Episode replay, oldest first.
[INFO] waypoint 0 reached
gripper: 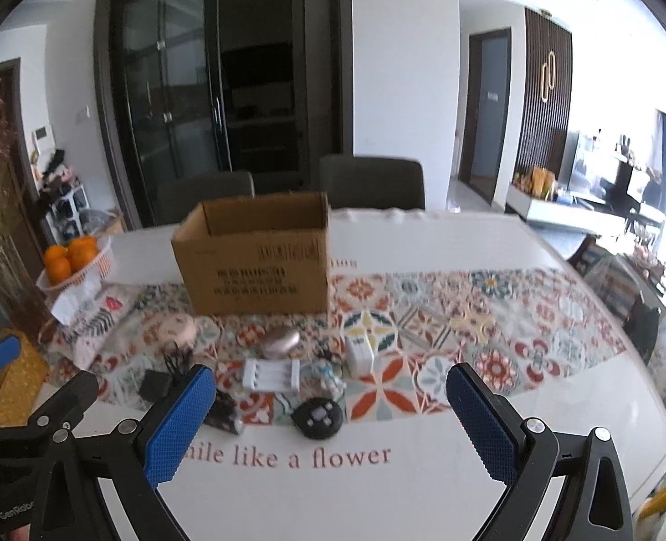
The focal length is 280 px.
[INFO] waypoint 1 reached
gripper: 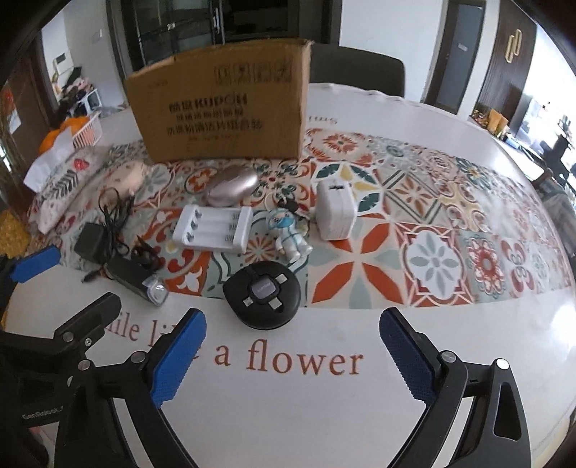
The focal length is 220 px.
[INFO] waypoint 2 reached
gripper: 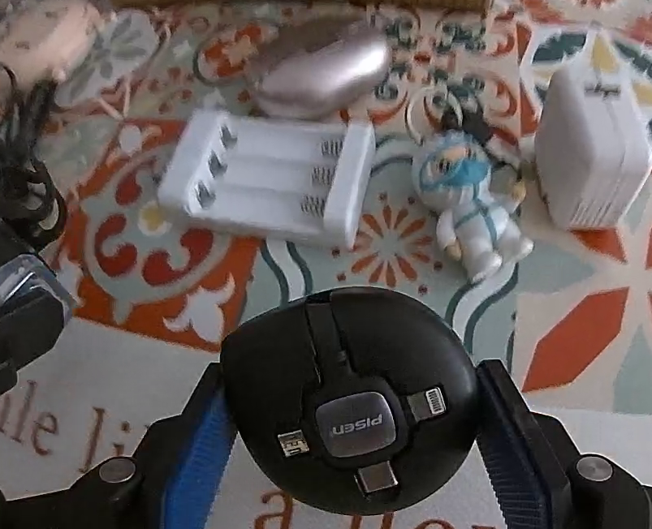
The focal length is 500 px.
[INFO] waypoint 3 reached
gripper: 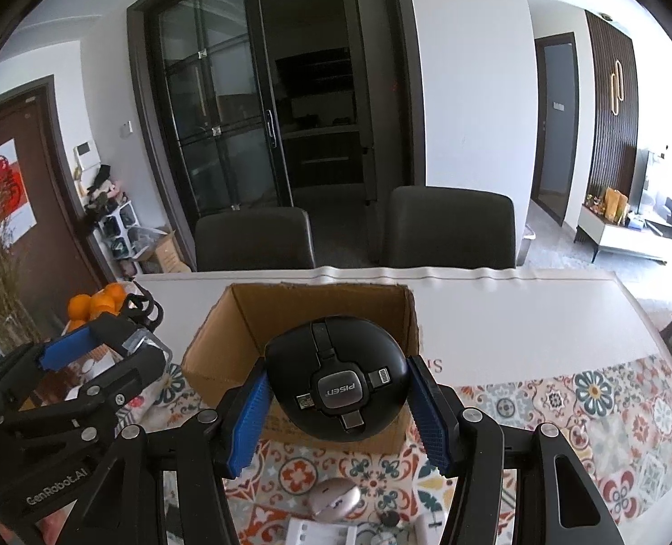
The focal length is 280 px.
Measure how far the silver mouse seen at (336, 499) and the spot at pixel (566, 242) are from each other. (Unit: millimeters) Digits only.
2831
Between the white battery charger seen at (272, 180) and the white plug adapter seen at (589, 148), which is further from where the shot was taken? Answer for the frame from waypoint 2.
white battery charger
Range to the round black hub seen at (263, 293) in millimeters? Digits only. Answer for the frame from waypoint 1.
155
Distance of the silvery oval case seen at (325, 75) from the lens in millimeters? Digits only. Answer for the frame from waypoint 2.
182
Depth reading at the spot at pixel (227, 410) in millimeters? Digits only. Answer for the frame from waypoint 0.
284
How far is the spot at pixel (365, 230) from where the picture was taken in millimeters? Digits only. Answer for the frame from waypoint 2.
178
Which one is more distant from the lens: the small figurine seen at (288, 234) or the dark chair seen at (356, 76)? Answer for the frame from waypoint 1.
dark chair
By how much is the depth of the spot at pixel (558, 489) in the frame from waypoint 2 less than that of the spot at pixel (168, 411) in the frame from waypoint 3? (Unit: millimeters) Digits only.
282
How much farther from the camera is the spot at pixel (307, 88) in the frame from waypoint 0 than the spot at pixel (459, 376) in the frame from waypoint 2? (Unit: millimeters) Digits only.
1313
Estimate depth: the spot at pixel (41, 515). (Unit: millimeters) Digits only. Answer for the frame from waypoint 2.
69
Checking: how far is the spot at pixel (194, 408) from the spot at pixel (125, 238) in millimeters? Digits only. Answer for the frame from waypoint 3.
1715
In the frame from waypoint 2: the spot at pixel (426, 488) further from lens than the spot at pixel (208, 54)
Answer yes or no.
no
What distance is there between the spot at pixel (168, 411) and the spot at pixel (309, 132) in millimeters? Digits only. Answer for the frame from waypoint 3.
3156
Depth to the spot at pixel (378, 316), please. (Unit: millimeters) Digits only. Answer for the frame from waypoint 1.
172
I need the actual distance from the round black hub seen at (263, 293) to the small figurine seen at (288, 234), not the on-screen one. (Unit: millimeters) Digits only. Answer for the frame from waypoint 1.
60
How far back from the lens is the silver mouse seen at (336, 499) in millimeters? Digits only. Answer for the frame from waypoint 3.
220
